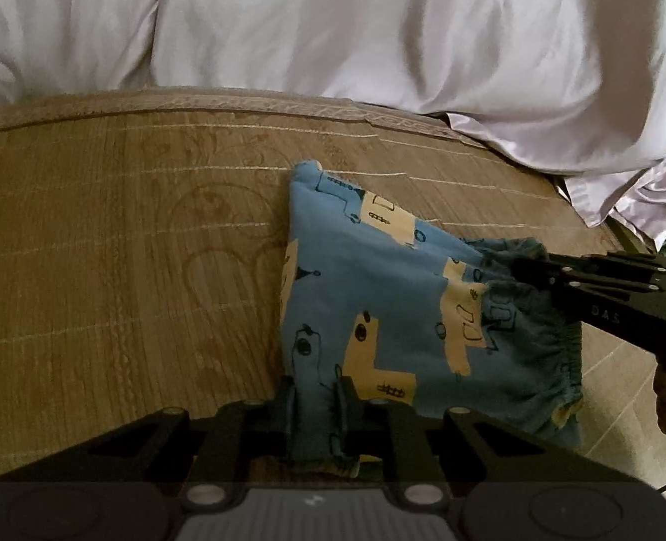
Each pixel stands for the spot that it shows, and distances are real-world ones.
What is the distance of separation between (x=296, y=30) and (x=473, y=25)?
227 millimetres

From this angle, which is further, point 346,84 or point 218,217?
point 346,84

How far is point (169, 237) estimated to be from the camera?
21.8 centimetres

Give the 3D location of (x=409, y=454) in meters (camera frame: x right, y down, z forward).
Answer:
(0.017, 0.039, 0.071)

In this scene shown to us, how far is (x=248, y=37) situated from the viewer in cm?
32.7

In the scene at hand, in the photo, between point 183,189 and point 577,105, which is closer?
point 183,189

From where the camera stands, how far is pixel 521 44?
0.383 meters

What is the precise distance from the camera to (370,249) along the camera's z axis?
22.6 centimetres

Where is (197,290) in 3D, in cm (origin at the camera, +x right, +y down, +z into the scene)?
(-7.7, 1.1, 20.2)

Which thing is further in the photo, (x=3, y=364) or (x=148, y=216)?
(x=148, y=216)

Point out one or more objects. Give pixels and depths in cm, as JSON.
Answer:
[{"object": "pale pink satin sheet", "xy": [311, 30], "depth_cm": 34.8}, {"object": "woven bamboo mat", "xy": [100, 290], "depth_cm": 17.9}]

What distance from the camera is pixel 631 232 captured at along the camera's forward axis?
0.567 meters

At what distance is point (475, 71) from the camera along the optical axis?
0.426 m

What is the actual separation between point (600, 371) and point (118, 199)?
0.455 m

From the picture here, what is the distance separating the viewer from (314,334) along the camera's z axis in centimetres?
17.8

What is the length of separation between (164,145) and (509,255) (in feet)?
0.917

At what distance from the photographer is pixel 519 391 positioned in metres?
0.192

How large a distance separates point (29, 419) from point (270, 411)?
0.128 meters
